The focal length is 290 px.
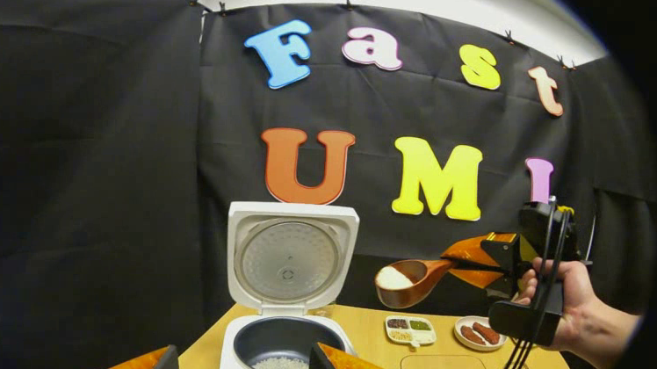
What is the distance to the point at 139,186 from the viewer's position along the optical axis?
2.176 feet

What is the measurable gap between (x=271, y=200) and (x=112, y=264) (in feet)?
1.809

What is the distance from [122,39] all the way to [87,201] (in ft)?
1.886

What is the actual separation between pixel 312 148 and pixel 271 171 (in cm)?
15.9

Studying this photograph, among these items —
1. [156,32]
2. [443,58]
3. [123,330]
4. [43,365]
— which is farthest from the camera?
[443,58]

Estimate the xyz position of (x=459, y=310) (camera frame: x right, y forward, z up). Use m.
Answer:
(0.528, 0.872, -0.487)

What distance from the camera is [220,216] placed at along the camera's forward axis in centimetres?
89.0

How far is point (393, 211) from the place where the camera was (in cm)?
88.7

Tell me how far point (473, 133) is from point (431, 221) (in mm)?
385

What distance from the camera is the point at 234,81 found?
0.916m

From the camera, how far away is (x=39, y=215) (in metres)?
0.382

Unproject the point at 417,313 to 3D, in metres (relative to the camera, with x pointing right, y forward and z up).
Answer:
(0.342, 0.855, -0.480)

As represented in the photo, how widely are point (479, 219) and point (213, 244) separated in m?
0.936

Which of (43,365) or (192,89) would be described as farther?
(192,89)

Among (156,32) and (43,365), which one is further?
(156,32)

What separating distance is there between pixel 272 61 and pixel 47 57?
2.427 ft

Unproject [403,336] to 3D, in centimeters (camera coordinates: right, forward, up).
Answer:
(22.4, 61.4, -42.6)

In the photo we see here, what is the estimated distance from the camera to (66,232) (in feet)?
1.470

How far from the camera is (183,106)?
811 millimetres

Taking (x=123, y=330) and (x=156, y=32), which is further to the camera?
(x=156, y=32)

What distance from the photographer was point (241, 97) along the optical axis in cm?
91.7

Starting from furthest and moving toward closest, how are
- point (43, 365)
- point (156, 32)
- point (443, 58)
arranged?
point (443, 58) > point (156, 32) > point (43, 365)

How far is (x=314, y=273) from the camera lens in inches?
18.75
